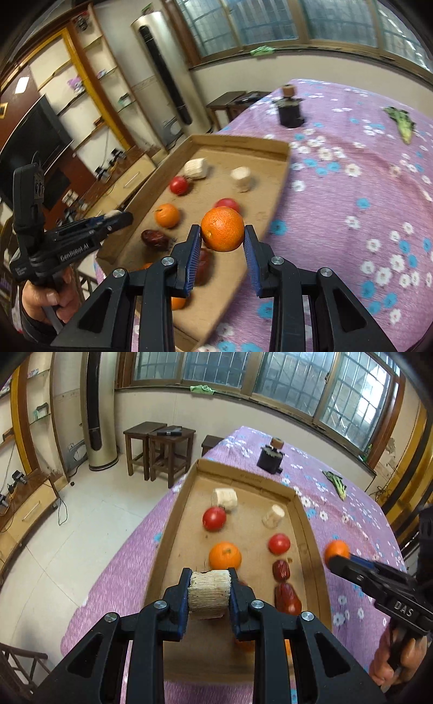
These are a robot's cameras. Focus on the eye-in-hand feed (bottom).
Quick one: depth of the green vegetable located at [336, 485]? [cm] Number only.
45.1
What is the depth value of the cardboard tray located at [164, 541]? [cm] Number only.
16.4
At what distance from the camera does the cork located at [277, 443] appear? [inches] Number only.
13.4
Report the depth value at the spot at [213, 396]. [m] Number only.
1.042
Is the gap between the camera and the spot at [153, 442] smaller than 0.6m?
no
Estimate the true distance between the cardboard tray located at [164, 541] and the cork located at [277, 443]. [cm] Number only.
35.3
